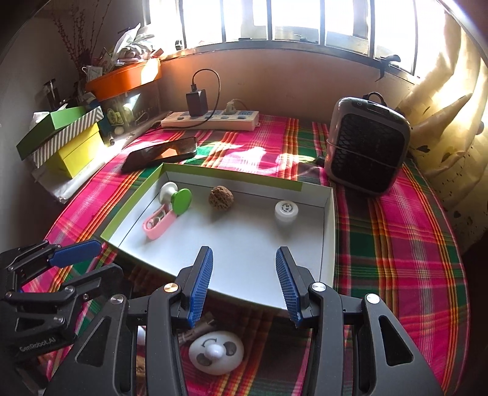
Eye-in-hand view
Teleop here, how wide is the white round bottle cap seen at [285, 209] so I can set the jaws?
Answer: approximately 0.026 m
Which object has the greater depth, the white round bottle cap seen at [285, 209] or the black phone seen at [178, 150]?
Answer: the black phone
